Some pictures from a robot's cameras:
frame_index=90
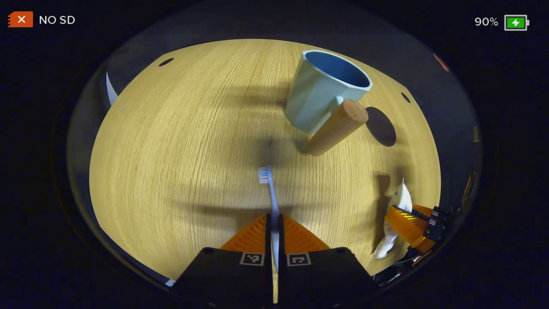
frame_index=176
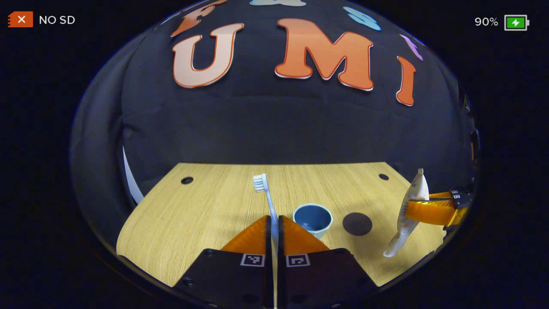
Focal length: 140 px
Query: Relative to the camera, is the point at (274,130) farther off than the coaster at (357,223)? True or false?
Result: True.
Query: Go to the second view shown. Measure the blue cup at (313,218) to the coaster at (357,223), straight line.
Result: 16.6cm
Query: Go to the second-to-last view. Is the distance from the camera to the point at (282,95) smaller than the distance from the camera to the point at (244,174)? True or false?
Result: False.
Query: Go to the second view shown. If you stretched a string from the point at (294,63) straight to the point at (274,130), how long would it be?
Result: Roughly 30.9cm in a straight line.
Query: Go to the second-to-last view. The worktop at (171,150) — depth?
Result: I'd say 17.5cm.
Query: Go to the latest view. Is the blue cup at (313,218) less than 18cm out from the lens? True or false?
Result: False.
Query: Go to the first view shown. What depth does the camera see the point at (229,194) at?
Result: Maybe 16.4cm.
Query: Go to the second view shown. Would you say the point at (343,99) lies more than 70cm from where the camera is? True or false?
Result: False.
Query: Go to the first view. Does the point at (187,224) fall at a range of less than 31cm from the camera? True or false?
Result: True.
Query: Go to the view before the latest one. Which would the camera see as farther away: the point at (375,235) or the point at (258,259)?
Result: The point at (375,235) is the farther one.
